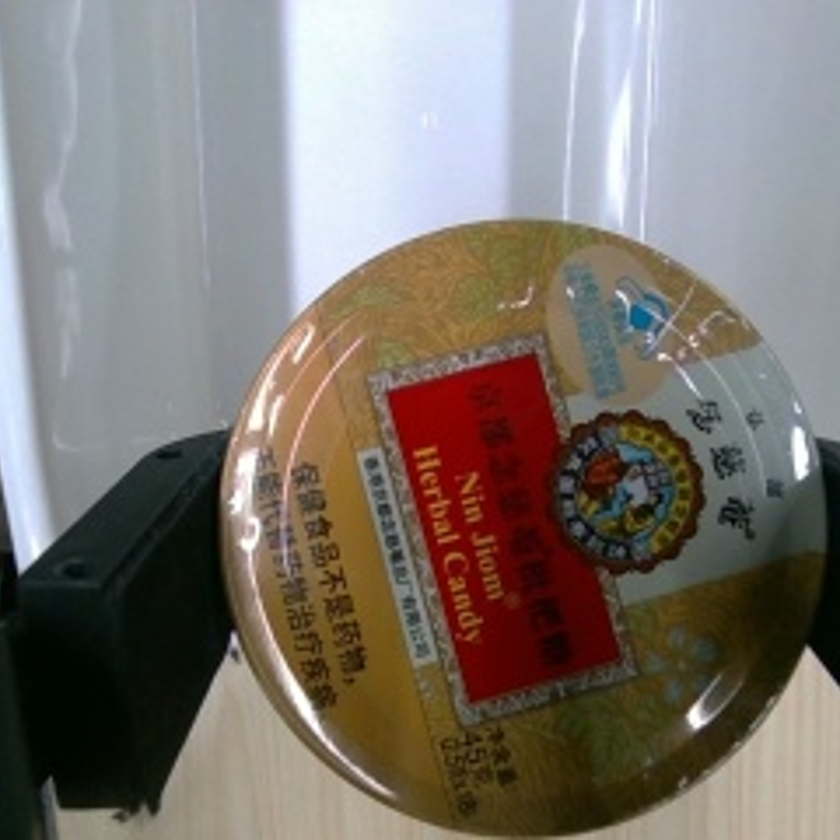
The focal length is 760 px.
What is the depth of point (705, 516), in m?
0.08
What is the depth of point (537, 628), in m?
0.08
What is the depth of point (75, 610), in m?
0.07
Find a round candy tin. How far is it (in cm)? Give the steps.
Location: (523, 544)
Edges: (225, 526), (824, 526)
Span in pixels = 824 - 225 = 599 px
Physical span ≈ 6.7 cm
Depth = focal length × physical span / span in pixels = 760 × 6.7 / 599 = 8.5 cm
